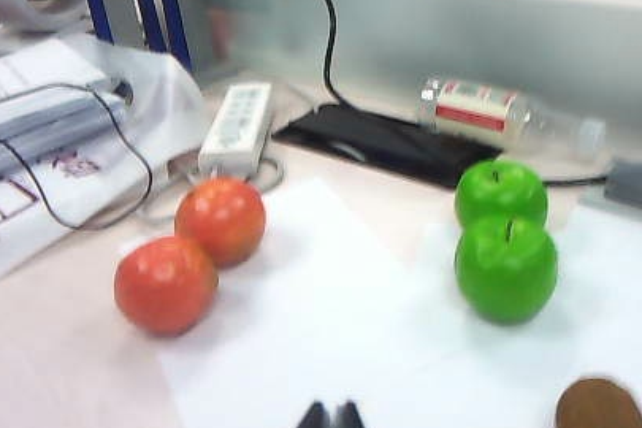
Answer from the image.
**Which is farther from the spot the photo was taken from, the apple at <508, 257> or the plastic bottle at <508, 119>?**
The plastic bottle is further.

**how wide the plastic bottle at <508, 119> is?**
0.061 meters, roughly.

**What does the apple at <508, 257> measure across?**
Around 0.076 meters, I'd say.

**How far from the camera would you say the power strip is?**
0.791 meters from the camera.

**Measure the plastic bottle at <508, 119> for me, longest side.**
Somewhere around 0.204 meters.

